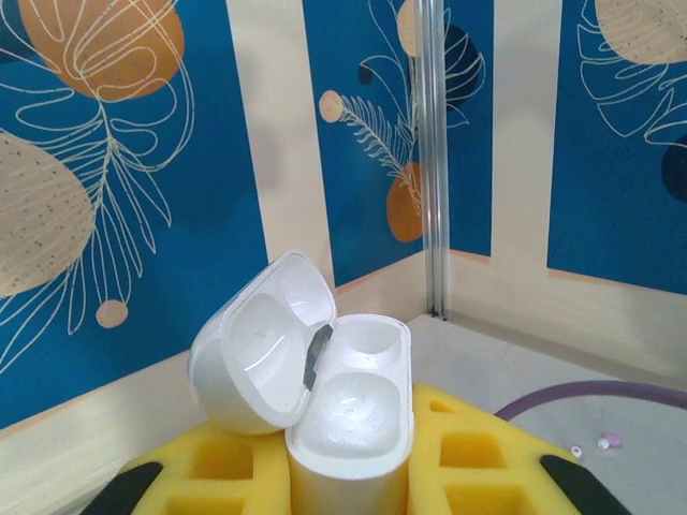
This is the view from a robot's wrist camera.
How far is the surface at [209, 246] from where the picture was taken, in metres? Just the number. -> 0.592
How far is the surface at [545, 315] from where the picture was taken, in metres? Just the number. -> 0.784
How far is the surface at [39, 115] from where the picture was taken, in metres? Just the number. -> 0.442
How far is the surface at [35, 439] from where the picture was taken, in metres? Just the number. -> 0.489
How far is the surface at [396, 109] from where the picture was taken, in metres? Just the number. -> 0.795
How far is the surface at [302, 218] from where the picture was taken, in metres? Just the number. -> 0.689
